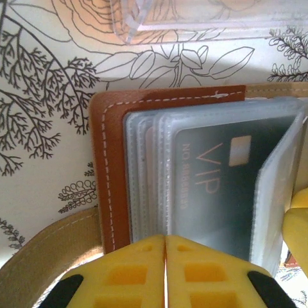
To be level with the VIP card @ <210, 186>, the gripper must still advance 0.6cm.
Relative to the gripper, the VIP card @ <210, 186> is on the right.
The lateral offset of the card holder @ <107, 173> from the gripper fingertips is 1.9cm left.
